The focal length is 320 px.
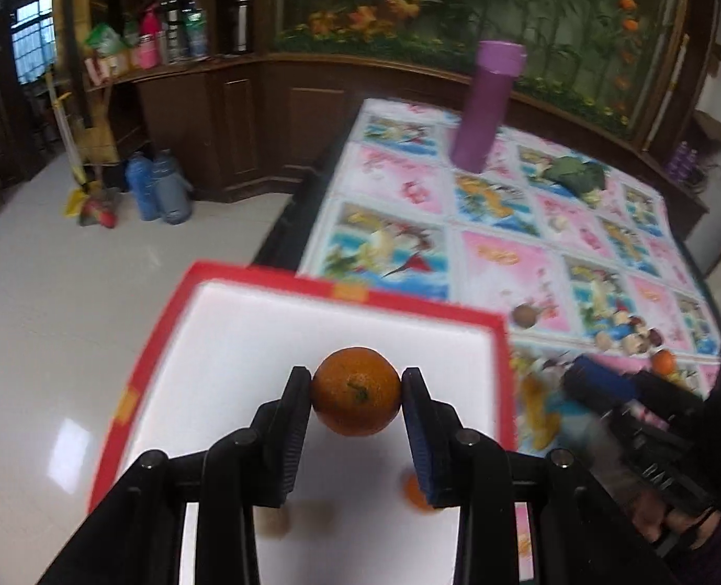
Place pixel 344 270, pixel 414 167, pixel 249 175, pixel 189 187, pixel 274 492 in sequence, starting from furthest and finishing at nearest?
pixel 249 175, pixel 189 187, pixel 414 167, pixel 344 270, pixel 274 492

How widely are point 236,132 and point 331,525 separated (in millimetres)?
1501

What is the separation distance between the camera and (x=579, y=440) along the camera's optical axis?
213 millimetres

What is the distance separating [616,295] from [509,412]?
0.290 meters

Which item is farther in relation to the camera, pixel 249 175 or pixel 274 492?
pixel 249 175

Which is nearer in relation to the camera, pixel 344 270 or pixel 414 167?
pixel 344 270

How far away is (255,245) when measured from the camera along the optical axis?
1338 millimetres

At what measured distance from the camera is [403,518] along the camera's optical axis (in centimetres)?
16.3

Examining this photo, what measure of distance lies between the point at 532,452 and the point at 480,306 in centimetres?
14.7

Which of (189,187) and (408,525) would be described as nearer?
(408,525)

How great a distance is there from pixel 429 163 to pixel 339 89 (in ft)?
3.102

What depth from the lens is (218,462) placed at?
0.201 ft

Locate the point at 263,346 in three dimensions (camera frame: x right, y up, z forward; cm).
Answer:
(-7.2, -4.0, 23.1)

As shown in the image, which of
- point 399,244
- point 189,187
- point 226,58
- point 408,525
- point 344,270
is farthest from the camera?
point 189,187

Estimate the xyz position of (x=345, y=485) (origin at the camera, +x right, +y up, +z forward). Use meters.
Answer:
(-0.009, -0.120, 0.174)

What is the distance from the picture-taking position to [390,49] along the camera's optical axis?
102.0 centimetres

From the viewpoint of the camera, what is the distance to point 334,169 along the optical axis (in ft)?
1.314

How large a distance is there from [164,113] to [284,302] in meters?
1.445

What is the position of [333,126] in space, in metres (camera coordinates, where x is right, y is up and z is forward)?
(-0.116, 0.723, 1.276)

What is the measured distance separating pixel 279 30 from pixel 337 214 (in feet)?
4.126

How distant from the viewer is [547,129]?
3.540 feet

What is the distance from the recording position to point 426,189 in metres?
0.410

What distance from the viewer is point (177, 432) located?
180mm
